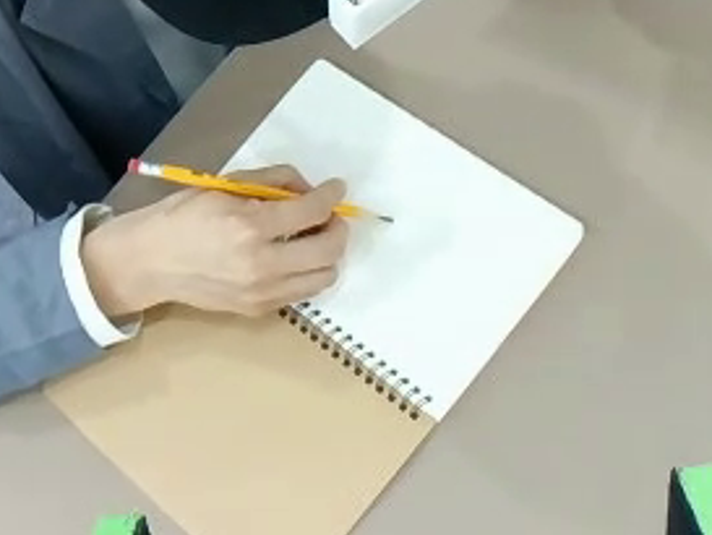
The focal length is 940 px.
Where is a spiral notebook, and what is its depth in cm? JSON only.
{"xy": [269, 426], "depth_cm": 53.8}
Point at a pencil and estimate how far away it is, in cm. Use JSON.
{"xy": [178, 176], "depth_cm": 53.1}
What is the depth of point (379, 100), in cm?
59.7
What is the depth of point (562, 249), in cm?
53.9
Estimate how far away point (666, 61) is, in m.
0.569
